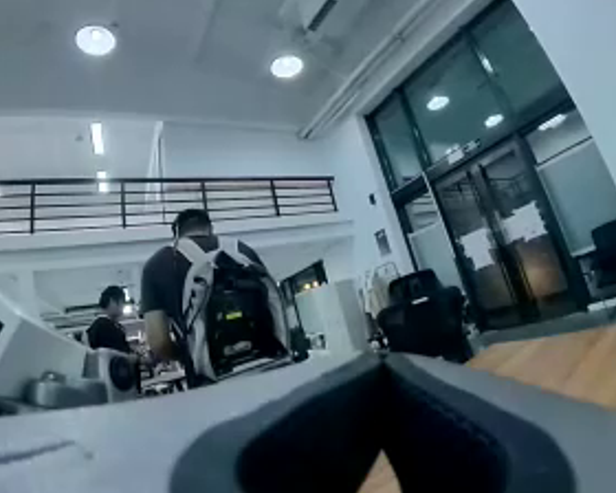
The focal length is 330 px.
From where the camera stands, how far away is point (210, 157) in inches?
234.33

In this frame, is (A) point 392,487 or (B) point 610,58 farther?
(B) point 610,58

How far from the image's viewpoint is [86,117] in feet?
17.702

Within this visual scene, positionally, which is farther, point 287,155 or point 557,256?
point 287,155

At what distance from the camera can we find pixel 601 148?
2.512 m

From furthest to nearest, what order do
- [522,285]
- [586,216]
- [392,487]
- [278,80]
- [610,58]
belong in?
[278,80], [522,285], [586,216], [610,58], [392,487]

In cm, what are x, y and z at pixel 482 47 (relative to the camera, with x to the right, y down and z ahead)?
(249.6, -292.7, 384.6)

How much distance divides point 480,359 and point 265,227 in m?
4.808

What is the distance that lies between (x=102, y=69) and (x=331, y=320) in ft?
20.906

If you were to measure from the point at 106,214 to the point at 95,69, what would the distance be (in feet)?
8.577

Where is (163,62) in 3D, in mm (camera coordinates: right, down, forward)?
(-2854, -3301, 5617)

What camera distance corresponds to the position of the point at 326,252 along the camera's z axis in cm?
726.0

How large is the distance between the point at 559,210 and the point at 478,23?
308.1 cm

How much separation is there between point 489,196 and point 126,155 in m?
7.646

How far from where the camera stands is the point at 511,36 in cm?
341.4

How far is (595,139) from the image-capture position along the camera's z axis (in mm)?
2556

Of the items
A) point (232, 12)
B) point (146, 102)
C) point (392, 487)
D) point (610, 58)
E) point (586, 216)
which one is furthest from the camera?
point (146, 102)

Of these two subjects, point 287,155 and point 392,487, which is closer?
point 392,487

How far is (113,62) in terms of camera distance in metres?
5.253

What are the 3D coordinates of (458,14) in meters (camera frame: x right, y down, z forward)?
(2.052, -3.332, 3.679)

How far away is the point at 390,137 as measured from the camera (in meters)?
5.800

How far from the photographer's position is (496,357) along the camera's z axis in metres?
1.010

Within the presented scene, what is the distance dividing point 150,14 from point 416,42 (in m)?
4.393
